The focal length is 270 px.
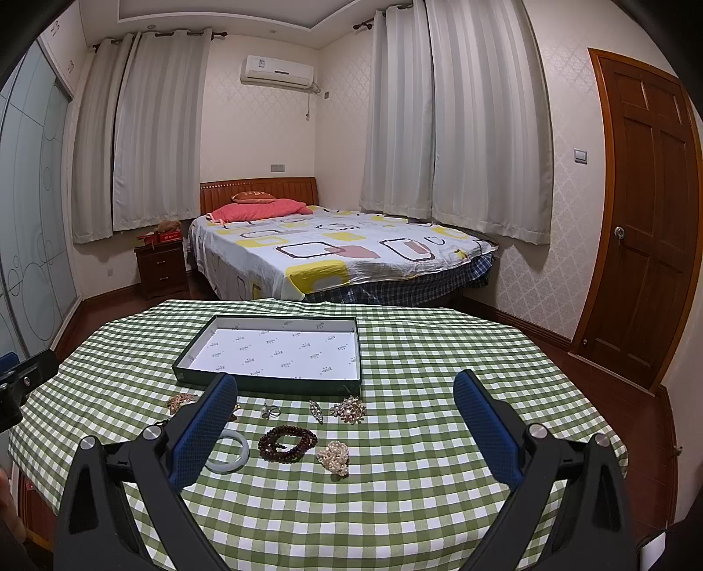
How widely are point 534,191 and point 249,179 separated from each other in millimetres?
2580

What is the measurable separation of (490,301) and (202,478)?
6.291 feet

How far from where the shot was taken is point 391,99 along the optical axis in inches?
67.97

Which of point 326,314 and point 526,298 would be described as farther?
point 526,298

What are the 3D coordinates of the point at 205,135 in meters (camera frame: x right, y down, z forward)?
(-1.396, -1.675, 2.077)

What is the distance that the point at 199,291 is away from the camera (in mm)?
2131

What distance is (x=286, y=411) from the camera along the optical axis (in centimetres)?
37.4

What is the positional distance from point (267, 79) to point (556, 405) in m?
3.36

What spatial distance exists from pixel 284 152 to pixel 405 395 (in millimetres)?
3030

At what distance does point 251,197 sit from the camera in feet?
7.50

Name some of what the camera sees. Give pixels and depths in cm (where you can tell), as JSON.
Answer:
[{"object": "brown bead bracelet", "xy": [287, 442]}, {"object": "brooch", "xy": [348, 410], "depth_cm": 36.8}, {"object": "bed", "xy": [334, 251], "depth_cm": 102.1}, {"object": "nightstand", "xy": [161, 266], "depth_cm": 193.2}, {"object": "wooden door", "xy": [646, 229]}, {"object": "ring", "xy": [271, 411]}]

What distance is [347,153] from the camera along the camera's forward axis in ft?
8.20

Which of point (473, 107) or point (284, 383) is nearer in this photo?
point (284, 383)

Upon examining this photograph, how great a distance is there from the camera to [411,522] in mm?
210

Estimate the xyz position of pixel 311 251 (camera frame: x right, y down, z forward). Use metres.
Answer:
(-0.120, -0.188, 1.004)

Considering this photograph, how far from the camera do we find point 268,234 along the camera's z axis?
1394 millimetres

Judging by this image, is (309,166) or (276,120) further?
(309,166)

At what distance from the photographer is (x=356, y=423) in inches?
14.09
